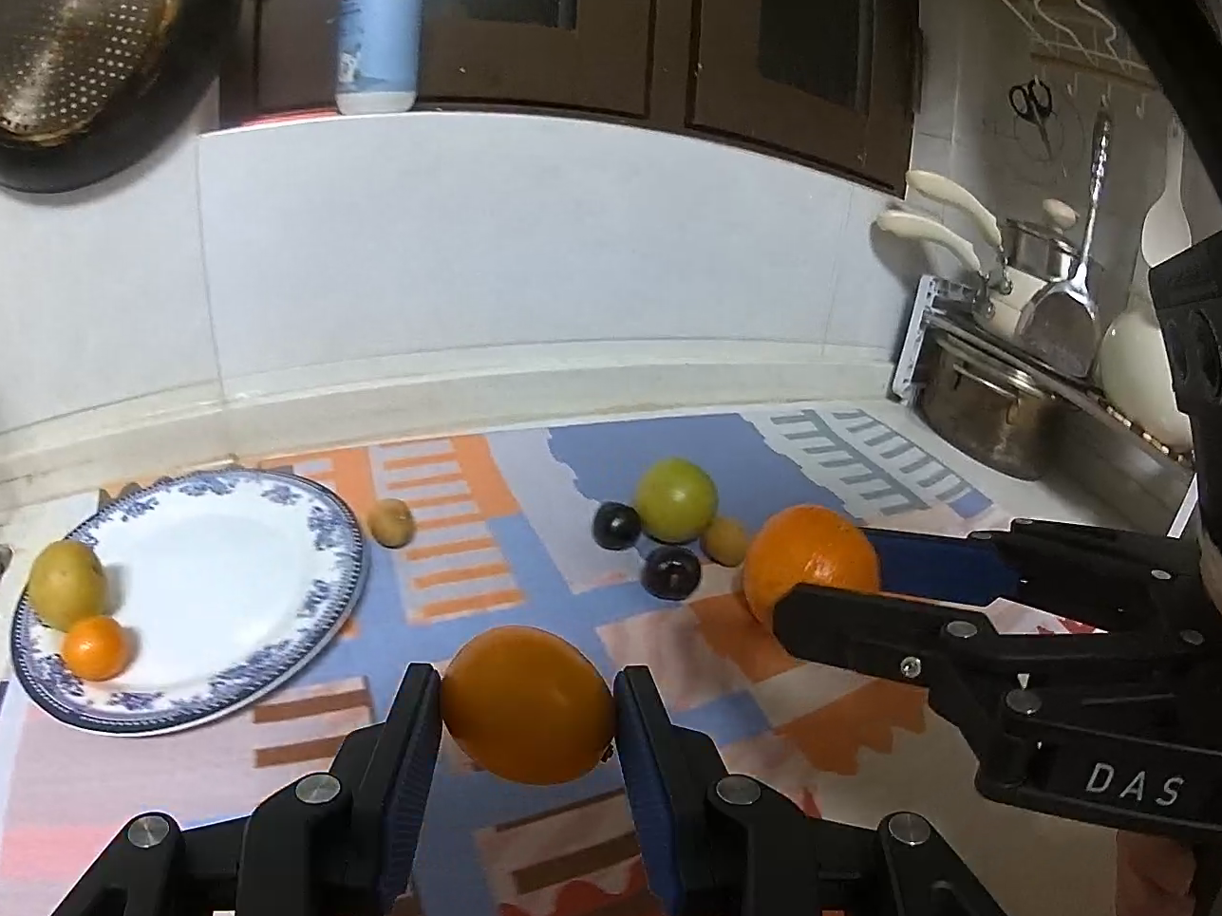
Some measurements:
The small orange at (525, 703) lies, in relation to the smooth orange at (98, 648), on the right side of it in the image.
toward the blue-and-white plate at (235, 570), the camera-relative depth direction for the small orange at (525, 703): farther
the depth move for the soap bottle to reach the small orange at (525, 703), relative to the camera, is closer
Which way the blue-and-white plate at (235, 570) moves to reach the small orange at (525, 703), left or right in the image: right.
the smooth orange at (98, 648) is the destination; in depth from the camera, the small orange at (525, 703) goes farther
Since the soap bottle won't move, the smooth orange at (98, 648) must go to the right in the image to meet it.
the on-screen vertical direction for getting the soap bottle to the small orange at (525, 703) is down
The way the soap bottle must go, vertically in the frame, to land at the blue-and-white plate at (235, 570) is down.
